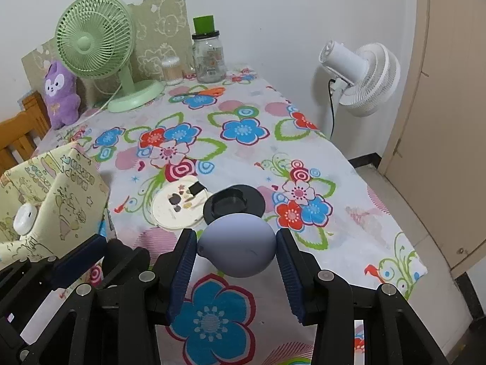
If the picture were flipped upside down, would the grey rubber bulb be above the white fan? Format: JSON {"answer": "yes"}
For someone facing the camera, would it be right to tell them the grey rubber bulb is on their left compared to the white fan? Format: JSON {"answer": "no"}
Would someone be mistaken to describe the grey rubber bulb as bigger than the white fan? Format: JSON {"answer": "yes"}
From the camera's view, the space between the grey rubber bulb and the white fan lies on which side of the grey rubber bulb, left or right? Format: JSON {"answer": "right"}
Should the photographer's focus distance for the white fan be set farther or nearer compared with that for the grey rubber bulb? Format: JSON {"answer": "farther"}
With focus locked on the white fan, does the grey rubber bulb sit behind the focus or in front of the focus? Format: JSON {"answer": "in front of the focus"}
